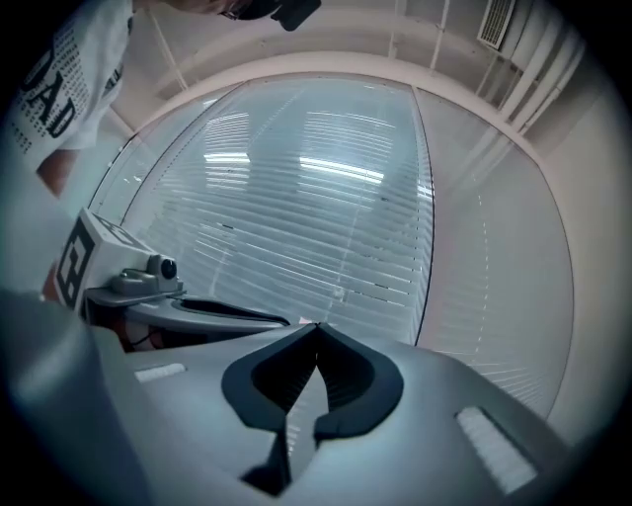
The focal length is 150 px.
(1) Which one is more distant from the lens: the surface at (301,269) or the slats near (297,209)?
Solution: the slats near (297,209)
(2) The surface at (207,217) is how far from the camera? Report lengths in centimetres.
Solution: 33.3 centimeters
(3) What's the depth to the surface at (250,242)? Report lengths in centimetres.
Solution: 30.4 centimeters
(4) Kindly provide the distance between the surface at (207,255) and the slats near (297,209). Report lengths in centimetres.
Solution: 23.5 centimeters
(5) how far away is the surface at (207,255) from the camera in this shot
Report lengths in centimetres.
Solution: 30.1 centimeters
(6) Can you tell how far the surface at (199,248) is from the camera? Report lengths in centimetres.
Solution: 30.8 centimeters
